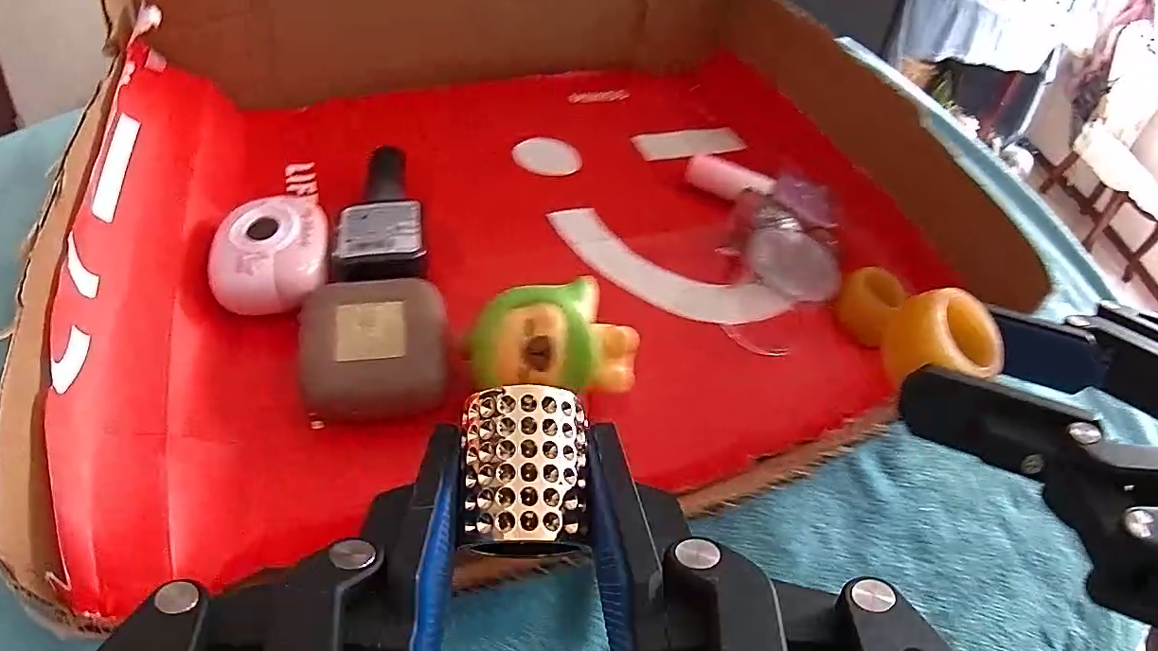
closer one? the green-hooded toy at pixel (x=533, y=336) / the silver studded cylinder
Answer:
The closer one is the silver studded cylinder.
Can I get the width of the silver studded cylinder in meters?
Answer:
0.023 m wide.
